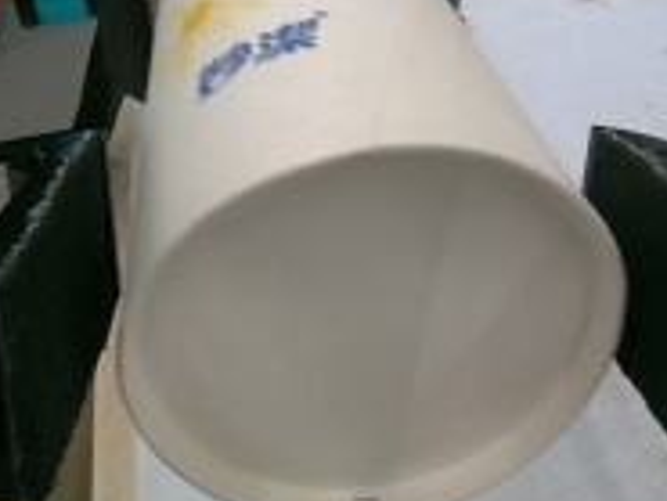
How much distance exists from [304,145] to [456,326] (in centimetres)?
2.7

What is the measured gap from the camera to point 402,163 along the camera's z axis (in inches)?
2.70

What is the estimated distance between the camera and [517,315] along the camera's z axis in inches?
3.26

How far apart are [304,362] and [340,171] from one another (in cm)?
2.4

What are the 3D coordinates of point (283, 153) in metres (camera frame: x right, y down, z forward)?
(-0.005, -0.009, 0.069)

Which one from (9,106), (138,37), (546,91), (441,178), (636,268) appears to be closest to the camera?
(441,178)

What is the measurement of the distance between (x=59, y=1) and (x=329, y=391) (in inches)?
3.59

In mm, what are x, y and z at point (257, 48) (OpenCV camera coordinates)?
(-8, -21, 82)

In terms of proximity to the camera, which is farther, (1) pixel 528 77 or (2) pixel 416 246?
(1) pixel 528 77

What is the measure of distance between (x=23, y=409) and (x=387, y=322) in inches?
1.44

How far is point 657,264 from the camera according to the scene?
0.09 m

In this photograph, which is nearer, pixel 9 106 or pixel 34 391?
pixel 34 391

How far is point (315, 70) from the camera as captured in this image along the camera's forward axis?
0.08 meters

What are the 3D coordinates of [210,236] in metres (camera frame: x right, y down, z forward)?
(-0.011, -0.001, 0.070)

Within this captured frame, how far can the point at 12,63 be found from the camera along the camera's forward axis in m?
1.76

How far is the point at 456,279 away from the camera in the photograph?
7.9 cm

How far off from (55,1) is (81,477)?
268mm

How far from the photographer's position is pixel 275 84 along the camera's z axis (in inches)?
2.99

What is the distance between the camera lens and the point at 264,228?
2.80 inches

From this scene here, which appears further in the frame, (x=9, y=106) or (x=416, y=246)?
(x=9, y=106)

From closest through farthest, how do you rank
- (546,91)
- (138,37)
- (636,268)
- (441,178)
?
1. (441,178)
2. (636,268)
3. (138,37)
4. (546,91)

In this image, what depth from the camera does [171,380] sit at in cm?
8.2

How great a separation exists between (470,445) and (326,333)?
0.077 feet
